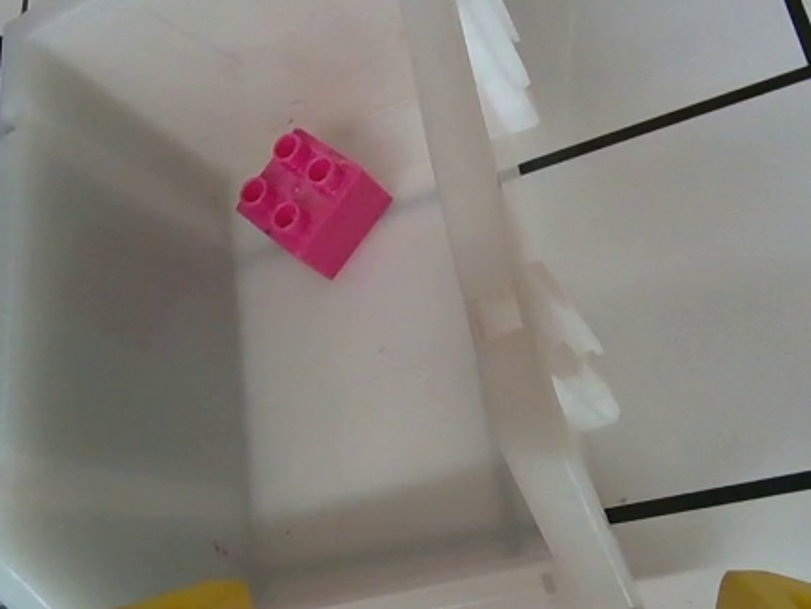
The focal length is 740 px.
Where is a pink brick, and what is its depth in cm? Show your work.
Position in the image: (313, 200)
Edge pixels: (268, 166), (363, 238)
Apparent size = sqrt((363 - 268)**2 + (238 - 166)**2) = 119 px
True size ~ 3.6 cm
Distance from the camera = focal length * true size / apparent size = 740 * 3.6 / 119 = 22.4 cm
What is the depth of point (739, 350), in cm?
17.6
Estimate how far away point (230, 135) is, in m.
0.236
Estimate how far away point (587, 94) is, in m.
0.212
